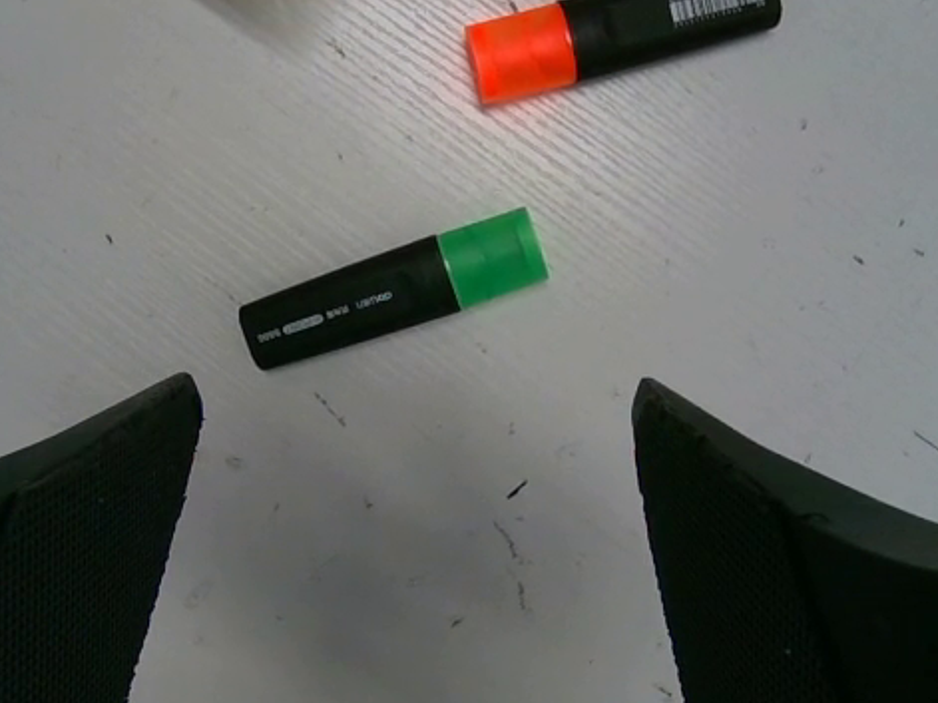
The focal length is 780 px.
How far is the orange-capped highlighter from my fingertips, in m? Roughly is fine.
0.15

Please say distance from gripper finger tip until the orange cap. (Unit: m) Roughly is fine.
0.15

